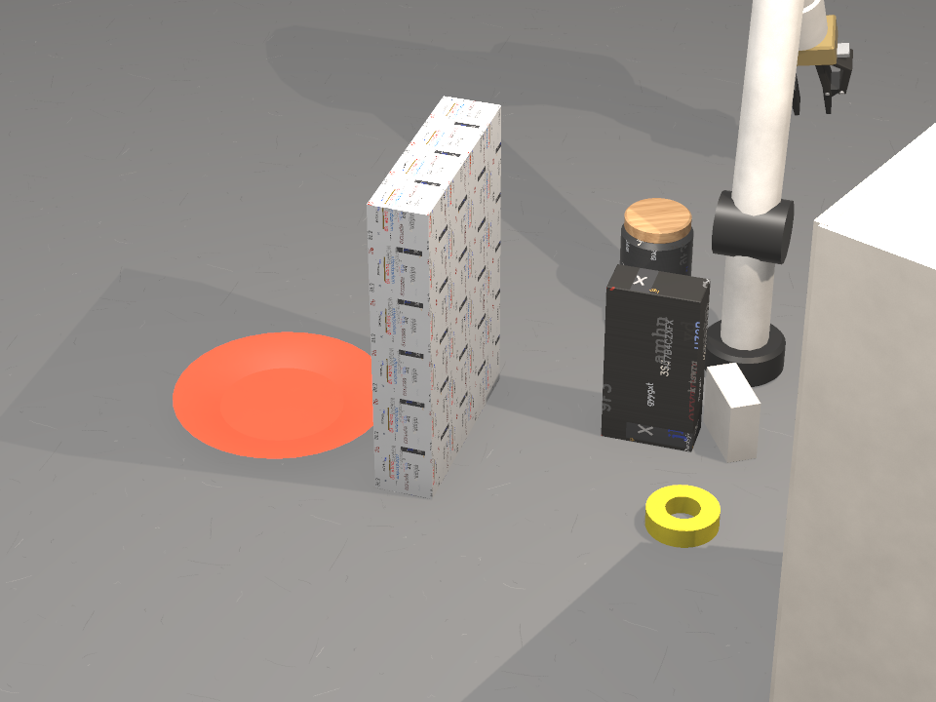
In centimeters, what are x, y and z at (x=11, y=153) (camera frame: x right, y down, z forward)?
(-51.5, -22.2, 272.3)

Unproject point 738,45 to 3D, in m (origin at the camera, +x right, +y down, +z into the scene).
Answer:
(0.329, -0.371, 2.934)

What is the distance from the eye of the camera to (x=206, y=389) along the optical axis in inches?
91.71

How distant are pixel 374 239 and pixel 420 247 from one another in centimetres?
4.1

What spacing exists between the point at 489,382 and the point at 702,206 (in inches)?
16.71

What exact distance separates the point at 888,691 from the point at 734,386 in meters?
0.455

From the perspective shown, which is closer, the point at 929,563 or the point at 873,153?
the point at 929,563

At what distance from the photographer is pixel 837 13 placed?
3004 mm

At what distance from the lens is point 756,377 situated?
2337 mm

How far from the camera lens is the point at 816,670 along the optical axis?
1891mm

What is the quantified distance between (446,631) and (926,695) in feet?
1.414

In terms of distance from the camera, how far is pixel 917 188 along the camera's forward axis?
1.725m

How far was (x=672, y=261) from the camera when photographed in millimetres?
2389

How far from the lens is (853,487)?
1777 millimetres

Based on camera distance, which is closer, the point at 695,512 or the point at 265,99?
the point at 695,512

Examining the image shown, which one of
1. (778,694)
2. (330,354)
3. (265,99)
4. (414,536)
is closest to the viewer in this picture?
(778,694)

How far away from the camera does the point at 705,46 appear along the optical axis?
2.933 m

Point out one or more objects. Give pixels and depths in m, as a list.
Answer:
- plate (277,395): 2.332 m
- box (435,294): 2.093 m
